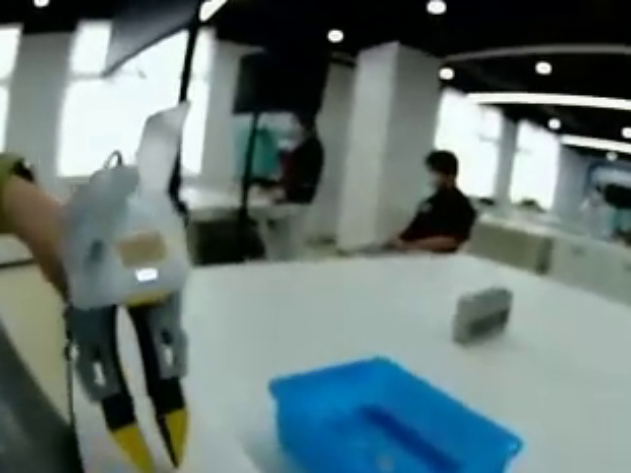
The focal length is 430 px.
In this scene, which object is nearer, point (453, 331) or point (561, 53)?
point (453, 331)

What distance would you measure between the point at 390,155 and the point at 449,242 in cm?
189.0

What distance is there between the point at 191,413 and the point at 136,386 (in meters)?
0.080

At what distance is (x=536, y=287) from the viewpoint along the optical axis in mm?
967

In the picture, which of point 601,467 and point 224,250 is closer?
point 601,467

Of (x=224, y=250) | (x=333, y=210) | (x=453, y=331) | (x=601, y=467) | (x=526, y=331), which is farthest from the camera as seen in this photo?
(x=333, y=210)

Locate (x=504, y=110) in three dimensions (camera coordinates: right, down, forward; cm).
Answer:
(238.4, -175.7, 514.6)

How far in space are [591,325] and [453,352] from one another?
1.229 ft

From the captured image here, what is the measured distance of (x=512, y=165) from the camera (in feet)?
17.212

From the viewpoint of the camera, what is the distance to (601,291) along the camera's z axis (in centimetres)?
219.4

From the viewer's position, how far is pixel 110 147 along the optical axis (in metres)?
3.628

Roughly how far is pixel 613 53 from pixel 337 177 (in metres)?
3.124

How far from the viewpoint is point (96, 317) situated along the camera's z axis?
25.0 cm

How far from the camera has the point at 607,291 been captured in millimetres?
2152

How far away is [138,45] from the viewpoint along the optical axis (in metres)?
0.893

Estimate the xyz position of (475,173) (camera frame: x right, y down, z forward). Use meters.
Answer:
(2.050, -0.874, 5.327)

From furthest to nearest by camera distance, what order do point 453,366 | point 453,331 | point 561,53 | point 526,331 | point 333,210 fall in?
point 333,210
point 561,53
point 526,331
point 453,331
point 453,366

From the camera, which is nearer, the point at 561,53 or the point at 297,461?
the point at 297,461

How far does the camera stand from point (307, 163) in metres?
2.658

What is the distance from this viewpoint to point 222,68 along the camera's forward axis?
13.290ft

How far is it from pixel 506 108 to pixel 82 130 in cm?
491.1

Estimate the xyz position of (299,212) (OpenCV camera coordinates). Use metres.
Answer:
(-0.098, -0.144, 2.543)

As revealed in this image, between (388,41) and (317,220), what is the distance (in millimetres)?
2037
